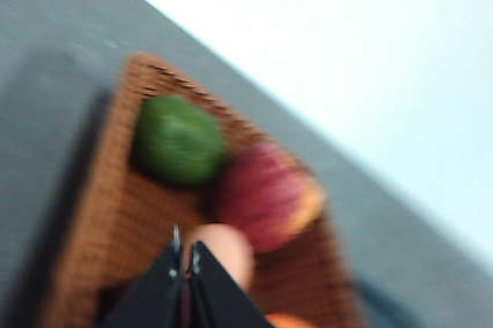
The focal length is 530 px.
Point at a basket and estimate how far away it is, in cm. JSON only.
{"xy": [127, 213], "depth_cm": 32.7}
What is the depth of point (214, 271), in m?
0.109
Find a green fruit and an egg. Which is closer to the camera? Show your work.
Green fruit: pixel (179, 143), depth ≈ 35.5 cm
Egg: pixel (228, 243), depth ≈ 30.1 cm
Depths: 30.1 < 35.5
Closer to the camera: egg
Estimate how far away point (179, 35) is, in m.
0.691
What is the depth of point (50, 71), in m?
0.412
